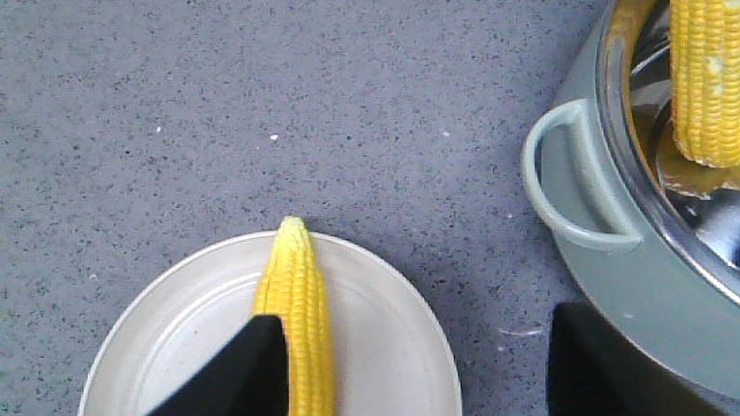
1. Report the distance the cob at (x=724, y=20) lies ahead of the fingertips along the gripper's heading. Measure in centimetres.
about 21.0 cm
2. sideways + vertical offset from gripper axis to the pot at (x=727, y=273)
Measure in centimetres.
12.8 cm to the right, 6.1 cm down
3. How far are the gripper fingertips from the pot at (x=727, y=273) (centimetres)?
about 19.6 cm
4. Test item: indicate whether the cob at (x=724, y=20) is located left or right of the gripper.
right
